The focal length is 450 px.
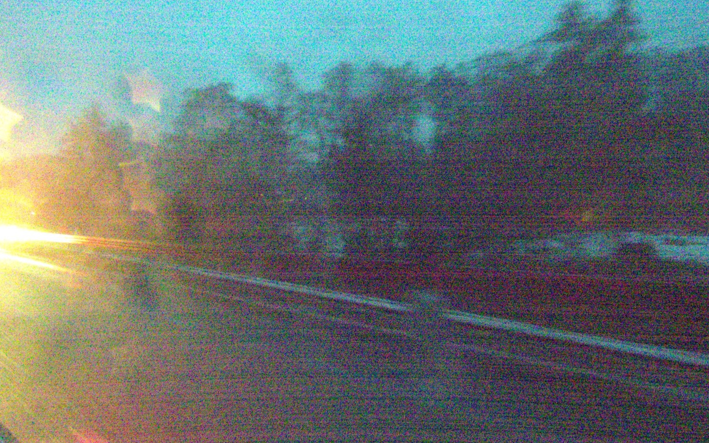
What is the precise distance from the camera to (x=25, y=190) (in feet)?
94.9

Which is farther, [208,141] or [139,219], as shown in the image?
[139,219]

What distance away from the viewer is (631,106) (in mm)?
33375

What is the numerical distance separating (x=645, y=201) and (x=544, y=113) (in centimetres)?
1032

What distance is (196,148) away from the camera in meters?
54.4

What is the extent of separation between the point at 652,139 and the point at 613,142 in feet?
17.7

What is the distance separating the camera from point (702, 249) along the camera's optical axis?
64.1 meters

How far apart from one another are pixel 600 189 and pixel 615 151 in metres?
2.86

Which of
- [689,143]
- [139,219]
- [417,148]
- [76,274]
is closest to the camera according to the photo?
[76,274]

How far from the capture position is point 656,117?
1484 inches

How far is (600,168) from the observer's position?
33.5m

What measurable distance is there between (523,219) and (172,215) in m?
46.4

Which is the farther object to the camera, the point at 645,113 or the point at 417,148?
the point at 417,148

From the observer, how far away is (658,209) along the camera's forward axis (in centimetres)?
3543

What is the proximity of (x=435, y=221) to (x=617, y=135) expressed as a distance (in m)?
30.2

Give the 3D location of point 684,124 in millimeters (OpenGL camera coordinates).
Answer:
(26119, 7490, -35497)

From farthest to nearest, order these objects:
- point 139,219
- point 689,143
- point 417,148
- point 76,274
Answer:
point 139,219 > point 417,148 > point 689,143 > point 76,274

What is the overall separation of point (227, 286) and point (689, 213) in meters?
84.3

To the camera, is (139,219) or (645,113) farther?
(139,219)

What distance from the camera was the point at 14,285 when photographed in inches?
389

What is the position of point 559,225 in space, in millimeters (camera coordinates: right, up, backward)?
(17356, -340, -38120)

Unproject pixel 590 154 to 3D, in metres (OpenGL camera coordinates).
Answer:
(18.07, 4.99, -34.31)

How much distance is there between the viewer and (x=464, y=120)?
43.2m
